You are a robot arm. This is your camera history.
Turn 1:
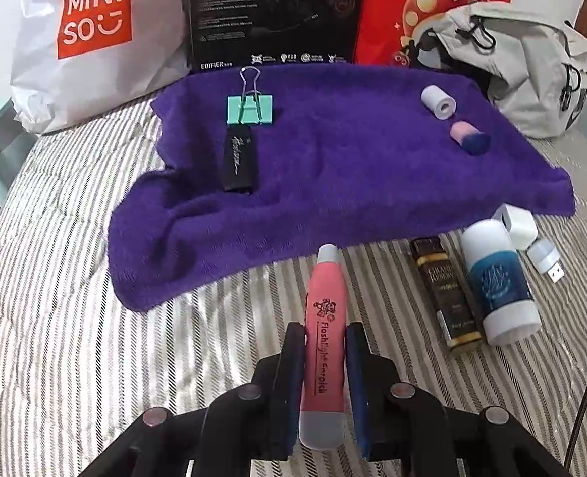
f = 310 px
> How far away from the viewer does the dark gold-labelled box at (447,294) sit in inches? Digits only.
6.4
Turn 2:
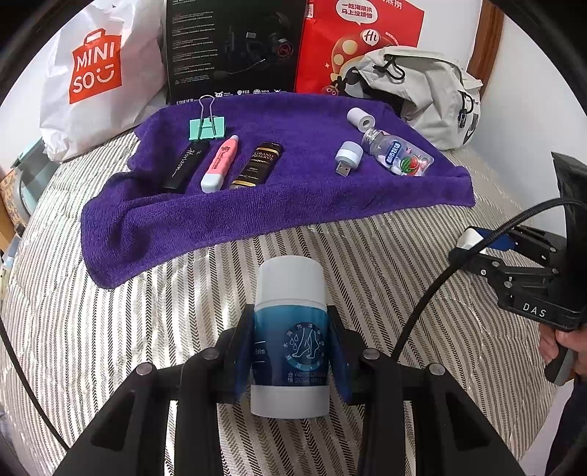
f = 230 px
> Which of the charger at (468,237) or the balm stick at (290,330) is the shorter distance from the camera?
balm stick
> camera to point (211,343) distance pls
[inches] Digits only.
4.5
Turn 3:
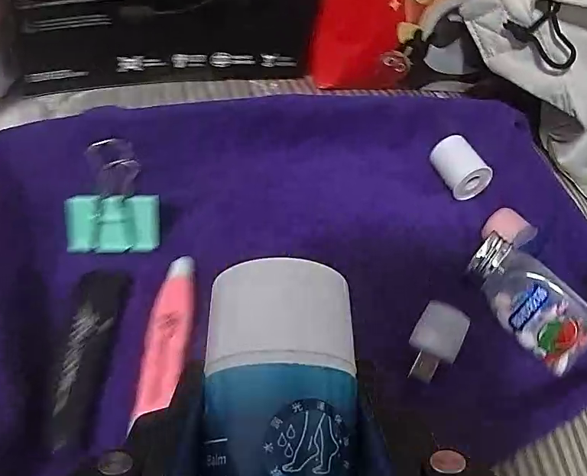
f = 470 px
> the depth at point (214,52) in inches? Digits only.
11.9
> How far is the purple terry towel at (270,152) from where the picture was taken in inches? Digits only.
10.5
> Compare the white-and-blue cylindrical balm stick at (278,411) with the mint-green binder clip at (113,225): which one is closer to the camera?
white-and-blue cylindrical balm stick
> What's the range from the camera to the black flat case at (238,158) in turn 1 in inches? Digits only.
8.8
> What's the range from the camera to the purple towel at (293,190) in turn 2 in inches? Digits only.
5.5
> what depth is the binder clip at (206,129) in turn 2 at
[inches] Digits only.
8.4
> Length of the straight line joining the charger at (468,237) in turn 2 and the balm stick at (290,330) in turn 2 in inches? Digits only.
7.2
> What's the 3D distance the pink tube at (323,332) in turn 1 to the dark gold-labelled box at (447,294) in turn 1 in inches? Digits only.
3.7
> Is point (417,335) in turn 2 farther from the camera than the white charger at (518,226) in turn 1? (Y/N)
N
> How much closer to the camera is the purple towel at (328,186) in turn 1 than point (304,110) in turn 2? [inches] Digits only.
1.9
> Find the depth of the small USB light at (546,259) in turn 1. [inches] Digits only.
6.8
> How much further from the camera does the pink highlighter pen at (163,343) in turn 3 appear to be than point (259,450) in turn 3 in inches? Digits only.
3.7
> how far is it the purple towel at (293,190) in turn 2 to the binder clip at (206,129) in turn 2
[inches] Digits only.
6.3
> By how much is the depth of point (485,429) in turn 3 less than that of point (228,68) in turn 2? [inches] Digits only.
2.4
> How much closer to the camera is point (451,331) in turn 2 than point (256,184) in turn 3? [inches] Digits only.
5.1
